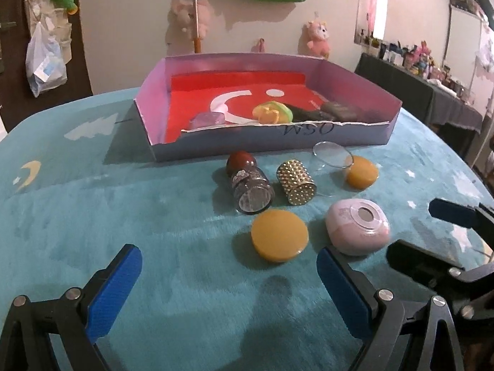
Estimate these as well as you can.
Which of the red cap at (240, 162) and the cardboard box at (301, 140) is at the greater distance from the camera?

The cardboard box

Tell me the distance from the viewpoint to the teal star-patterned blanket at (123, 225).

Around 15.5 cm

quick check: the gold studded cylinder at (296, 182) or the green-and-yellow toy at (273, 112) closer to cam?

The gold studded cylinder

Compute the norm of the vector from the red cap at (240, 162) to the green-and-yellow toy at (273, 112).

Around 8.5 cm

